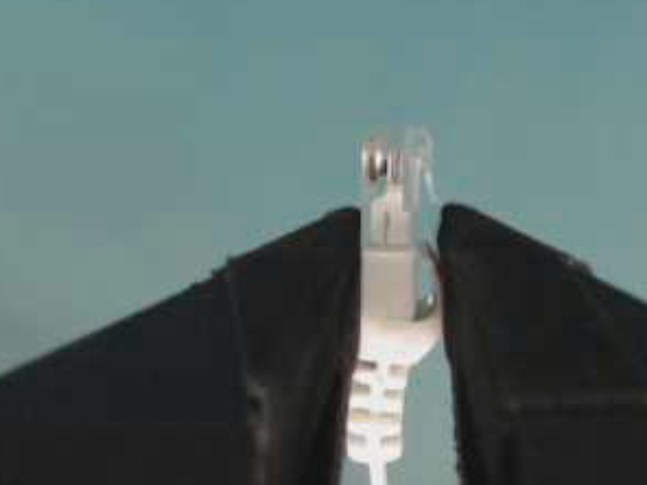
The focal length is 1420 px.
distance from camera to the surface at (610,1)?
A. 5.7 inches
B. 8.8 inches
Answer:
B
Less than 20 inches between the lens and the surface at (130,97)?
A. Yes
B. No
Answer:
A
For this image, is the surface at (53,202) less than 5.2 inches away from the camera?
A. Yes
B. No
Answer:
B
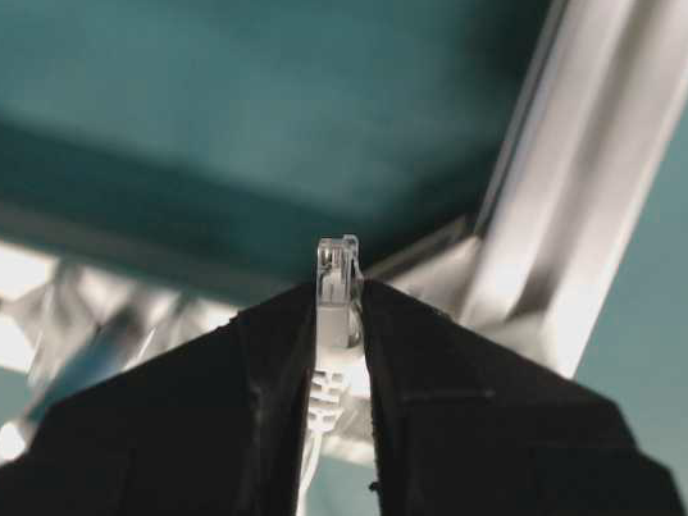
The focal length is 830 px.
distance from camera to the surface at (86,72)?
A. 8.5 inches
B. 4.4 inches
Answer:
A
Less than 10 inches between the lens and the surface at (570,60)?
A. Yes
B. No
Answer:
A
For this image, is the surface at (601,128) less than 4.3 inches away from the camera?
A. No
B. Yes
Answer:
A
